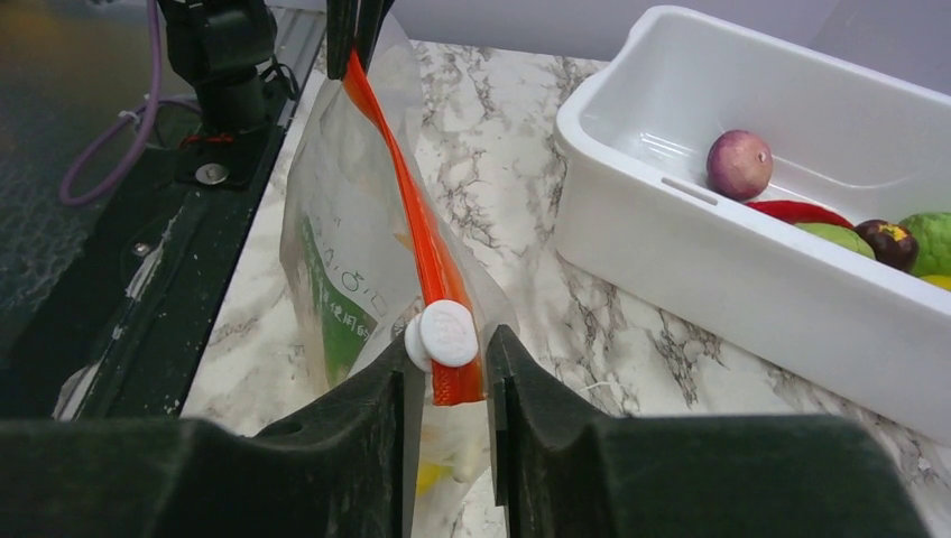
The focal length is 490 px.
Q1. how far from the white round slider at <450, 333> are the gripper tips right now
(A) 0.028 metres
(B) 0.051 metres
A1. A

